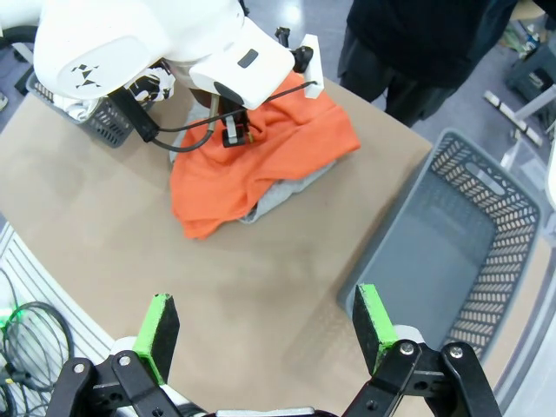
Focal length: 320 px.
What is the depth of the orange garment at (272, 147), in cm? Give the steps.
Physical size ≈ 29.4 cm
Edges: (173, 212), (337, 105)
Size in the image = √((337 - 173)² + (212 - 105)²) = 196 px
Distance from the camera = focal length × physical size / size in the image = 320 × 29.4 / 196 = 48.0 cm
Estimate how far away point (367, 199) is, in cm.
50.1
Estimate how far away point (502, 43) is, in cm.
163.1
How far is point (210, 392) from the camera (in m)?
0.441
